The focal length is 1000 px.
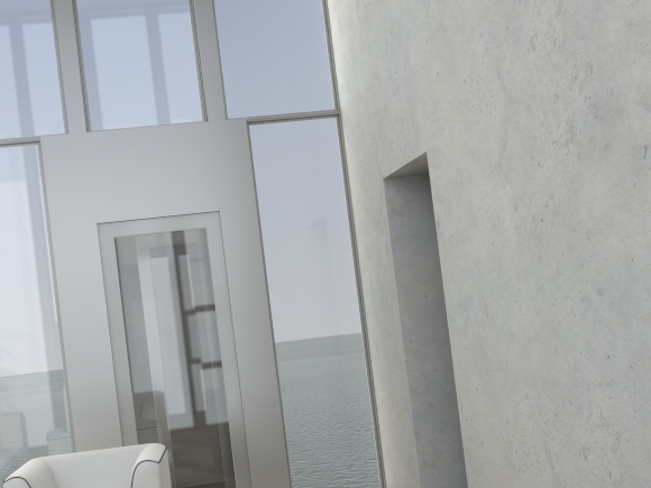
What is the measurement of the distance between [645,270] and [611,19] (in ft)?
2.55

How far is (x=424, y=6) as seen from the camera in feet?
16.0

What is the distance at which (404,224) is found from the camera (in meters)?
5.95

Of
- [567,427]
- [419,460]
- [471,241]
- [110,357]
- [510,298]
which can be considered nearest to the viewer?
[567,427]

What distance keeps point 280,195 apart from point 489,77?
9.29 ft

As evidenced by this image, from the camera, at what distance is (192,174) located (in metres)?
6.56

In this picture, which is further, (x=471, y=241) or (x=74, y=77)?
(x=74, y=77)

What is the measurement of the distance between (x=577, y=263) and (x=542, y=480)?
3.33 feet

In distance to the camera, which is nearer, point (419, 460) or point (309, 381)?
point (419, 460)

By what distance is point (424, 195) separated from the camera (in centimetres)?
599

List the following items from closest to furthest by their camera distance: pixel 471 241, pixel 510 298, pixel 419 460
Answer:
pixel 510 298
pixel 471 241
pixel 419 460

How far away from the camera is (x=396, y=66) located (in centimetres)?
544

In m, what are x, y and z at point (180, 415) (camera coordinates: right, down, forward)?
(-0.95, 1.12, 6.44)

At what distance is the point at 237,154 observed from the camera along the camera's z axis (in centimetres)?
663

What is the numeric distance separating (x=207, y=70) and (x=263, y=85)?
0.41 metres

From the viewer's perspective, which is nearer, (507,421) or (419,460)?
(507,421)

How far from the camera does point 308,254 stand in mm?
6776

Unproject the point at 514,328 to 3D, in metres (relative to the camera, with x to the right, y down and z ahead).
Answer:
(0.78, 0.35, 4.15)

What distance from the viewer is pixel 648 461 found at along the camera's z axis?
3.16 meters

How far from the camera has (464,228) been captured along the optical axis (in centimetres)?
464

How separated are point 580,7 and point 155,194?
3.77 metres

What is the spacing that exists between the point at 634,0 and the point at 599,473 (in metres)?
1.60

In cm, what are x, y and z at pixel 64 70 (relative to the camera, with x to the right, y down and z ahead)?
(-170, -113, 647)
